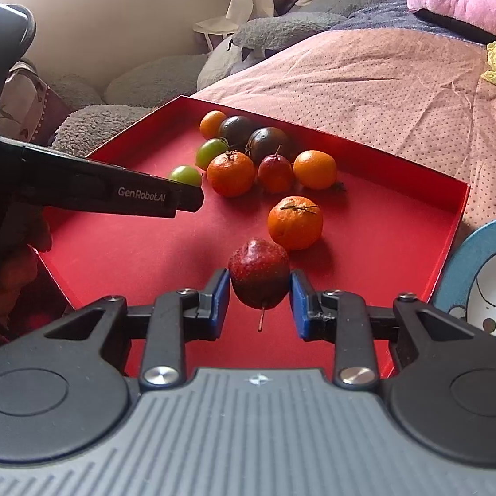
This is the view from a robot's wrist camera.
The real width of the orange at pixel (296,218) is roughly thirty-eight millimetres.
In terms of distance to the camera, between the orange at pixel (296,218) and the dark red fruit at pixel (259,268) the larger belongs to the orange.
